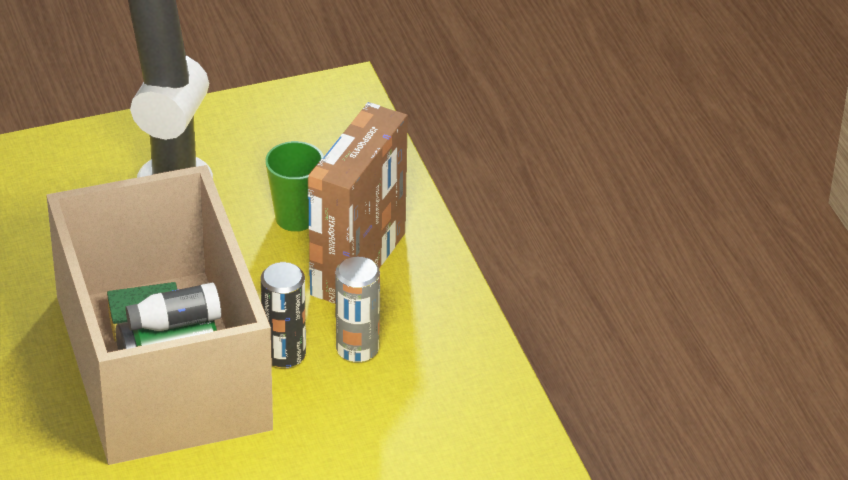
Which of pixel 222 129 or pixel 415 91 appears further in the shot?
pixel 415 91

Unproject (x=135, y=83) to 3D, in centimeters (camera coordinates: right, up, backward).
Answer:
(-53.6, 29.1, -480.7)

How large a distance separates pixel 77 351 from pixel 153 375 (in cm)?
20.2

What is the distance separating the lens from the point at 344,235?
10.365 ft

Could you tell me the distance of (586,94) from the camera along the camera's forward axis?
4810mm

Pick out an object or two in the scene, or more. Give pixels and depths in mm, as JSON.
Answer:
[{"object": "bottle", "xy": [175, 309], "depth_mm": 3053}]

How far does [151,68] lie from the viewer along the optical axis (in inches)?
126.73

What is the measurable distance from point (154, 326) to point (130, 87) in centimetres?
179.7

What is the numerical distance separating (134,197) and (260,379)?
12.02 inches

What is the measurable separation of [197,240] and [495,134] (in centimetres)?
154.8

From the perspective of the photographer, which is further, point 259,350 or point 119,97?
point 119,97

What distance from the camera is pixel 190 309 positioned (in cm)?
305.8

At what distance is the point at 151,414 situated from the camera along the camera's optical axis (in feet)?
9.84

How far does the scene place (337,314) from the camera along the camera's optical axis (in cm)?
313.1

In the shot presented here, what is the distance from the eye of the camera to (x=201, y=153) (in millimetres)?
3457

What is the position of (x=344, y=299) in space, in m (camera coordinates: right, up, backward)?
(-0.095, -0.071, -3.100)

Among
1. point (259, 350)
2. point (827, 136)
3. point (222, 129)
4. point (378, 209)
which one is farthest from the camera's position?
point (827, 136)

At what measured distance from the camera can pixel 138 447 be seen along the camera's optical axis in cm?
303.0
